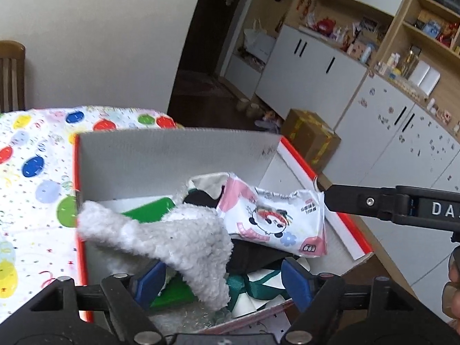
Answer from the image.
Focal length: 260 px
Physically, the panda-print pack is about 11.7 cm in length.
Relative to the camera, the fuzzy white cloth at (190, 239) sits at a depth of 16.3 cm.
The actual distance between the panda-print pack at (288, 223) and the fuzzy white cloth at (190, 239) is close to 13.8 cm.
